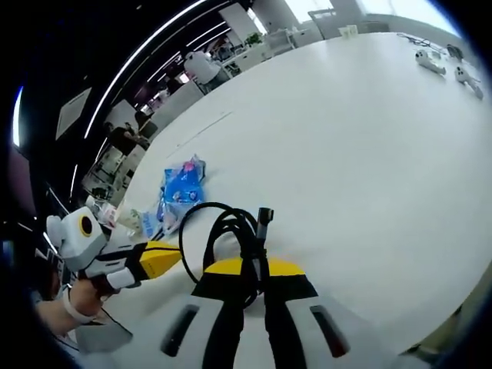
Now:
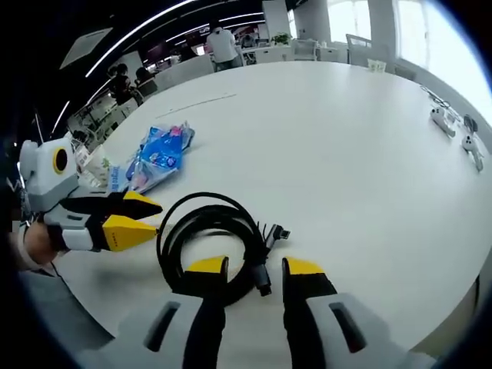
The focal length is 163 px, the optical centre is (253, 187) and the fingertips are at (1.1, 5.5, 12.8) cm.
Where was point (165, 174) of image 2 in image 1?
[191, 208]
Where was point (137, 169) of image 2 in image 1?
[165, 210]
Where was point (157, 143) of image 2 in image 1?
[175, 182]
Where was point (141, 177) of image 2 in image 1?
[171, 216]
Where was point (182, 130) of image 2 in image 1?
[194, 163]
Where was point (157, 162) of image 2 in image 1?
[181, 199]
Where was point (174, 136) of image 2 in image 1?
[189, 171]
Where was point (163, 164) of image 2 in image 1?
[187, 200]
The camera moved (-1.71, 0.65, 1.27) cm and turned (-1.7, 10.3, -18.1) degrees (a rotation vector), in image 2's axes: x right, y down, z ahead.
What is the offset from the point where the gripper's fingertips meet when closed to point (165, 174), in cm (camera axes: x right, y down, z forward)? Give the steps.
Match in image 1: (191, 208)
Lens distortion: too large to triangulate
Depth ≈ 21.0 cm
Right of the camera ≈ -12.8 cm
Down from the camera ≈ -1.9 cm
From the fingertips = (right, down, depth) − fingertips = (-12.8, -1.9, 21.0) − (1.1, 5.5, 12.8) = (-13.9, -7.4, 8.2) cm
Between the fingers? no
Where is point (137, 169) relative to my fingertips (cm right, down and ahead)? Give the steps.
Match in image 1: (165, 210)
Lens distortion: too large to triangulate
Depth ≈ 24.1 cm
Right of the camera ≈ -21.4 cm
Down from the camera ≈ -3.2 cm
From the fingertips = (right, down, depth) − fingertips = (-21.4, -3.2, 24.1) − (1.1, 5.5, 12.8) = (-22.5, -8.7, 11.3) cm
Between the fingers? no
